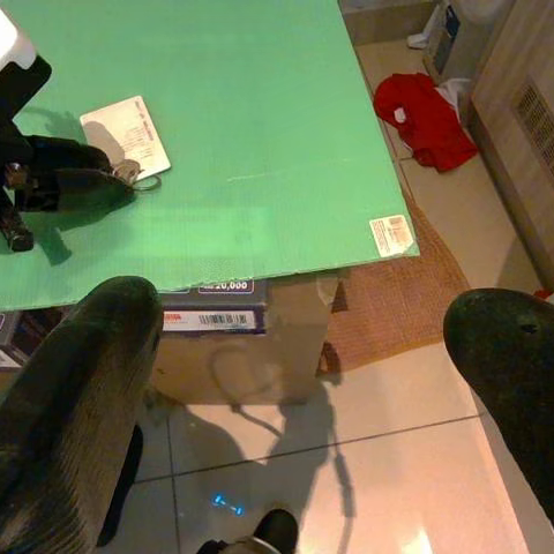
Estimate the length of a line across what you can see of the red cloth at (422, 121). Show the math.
Actual span: about 12.3 cm
Edges: (400, 139), (448, 103)
Span in the image = sqrt((448 - 400)^2 + (139 - 103)^2) = 60 px
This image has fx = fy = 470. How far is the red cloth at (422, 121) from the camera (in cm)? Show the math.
Depth = focal length * actual span / span in the image = 470 * 12.3 / 60 = 96.3 cm
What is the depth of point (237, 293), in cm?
29.1
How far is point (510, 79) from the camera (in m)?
0.819
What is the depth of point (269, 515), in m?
0.729
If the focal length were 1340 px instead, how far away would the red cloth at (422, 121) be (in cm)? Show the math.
Depth = focal length * actual span / span in the image = 1340 * 12.3 / 60 = 274.7 cm
